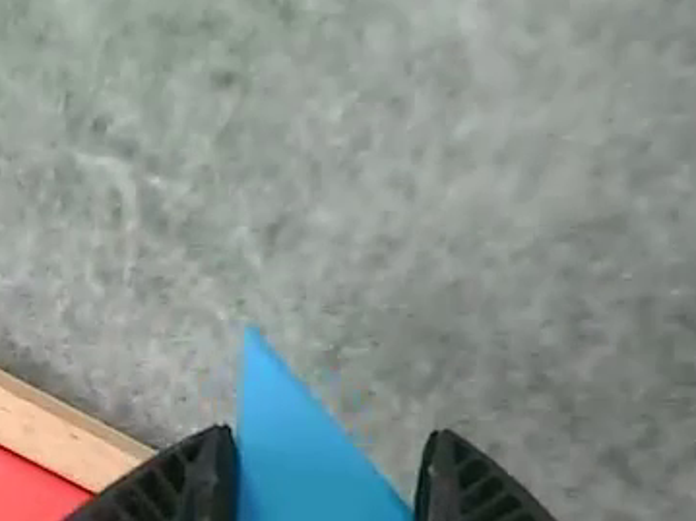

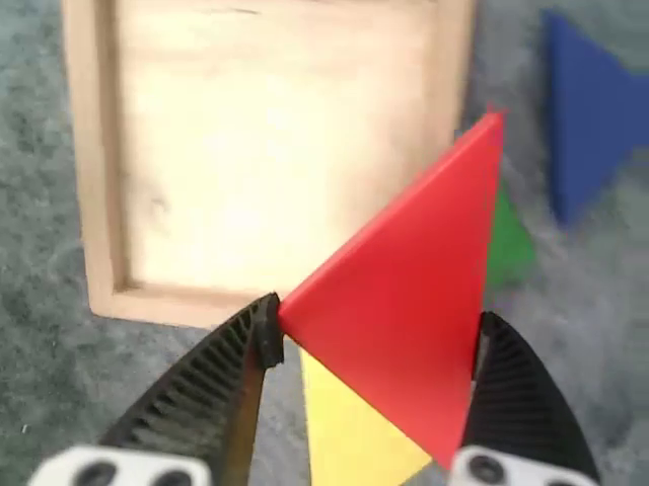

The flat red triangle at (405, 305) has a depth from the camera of 4.6 inches.
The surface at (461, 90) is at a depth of 5.9 inches.
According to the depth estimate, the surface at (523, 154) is 6.1 inches from the camera.
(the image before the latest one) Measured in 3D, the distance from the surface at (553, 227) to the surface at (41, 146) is 3.8 inches.
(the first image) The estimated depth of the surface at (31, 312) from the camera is 6.2 inches.
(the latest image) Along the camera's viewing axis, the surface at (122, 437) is 3.1 inches out.
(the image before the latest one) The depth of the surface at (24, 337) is 6.2 inches.
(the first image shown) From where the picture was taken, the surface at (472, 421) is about 6.9 inches away.
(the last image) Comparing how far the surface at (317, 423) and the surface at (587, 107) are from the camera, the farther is the surface at (317, 423).
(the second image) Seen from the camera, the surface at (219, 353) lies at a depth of 4.0 inches.
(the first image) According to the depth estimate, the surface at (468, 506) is 4.4 inches from the camera.
